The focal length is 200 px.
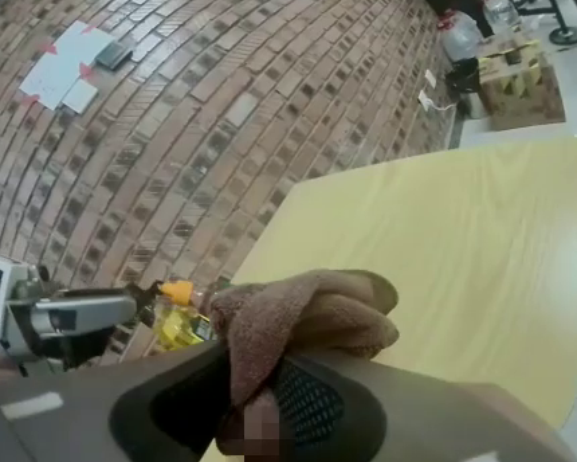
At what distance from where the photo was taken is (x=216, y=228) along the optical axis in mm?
545

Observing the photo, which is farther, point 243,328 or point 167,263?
point 167,263

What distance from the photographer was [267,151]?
1.919 feet

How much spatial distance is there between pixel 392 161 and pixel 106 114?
683 millimetres

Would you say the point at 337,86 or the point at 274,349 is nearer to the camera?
the point at 274,349

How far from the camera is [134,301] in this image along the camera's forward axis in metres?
0.155

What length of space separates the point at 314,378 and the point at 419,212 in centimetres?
21.3

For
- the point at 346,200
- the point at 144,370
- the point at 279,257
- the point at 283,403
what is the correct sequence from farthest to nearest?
the point at 279,257, the point at 346,200, the point at 283,403, the point at 144,370

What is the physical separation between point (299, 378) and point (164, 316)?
17.2 centimetres

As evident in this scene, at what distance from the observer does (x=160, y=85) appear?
43.2 cm

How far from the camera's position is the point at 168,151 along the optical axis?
18.42 inches

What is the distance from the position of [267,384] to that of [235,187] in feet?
1.748

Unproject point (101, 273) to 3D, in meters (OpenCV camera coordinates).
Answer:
(-0.517, 0.115, 0.414)

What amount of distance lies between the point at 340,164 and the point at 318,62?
1.271 feet

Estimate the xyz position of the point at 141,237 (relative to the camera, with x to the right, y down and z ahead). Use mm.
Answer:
(-393, 13, 459)

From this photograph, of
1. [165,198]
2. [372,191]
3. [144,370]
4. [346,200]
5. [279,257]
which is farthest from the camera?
[165,198]

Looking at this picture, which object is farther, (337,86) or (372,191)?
(337,86)

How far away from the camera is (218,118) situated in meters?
0.514

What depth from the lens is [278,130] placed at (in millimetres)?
593

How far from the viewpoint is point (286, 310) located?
0.268ft

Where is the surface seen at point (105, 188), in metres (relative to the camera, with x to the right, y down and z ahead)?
(-0.479, -0.121, 0.404)

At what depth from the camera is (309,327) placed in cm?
9.1

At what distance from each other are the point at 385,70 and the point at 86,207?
125.3 centimetres
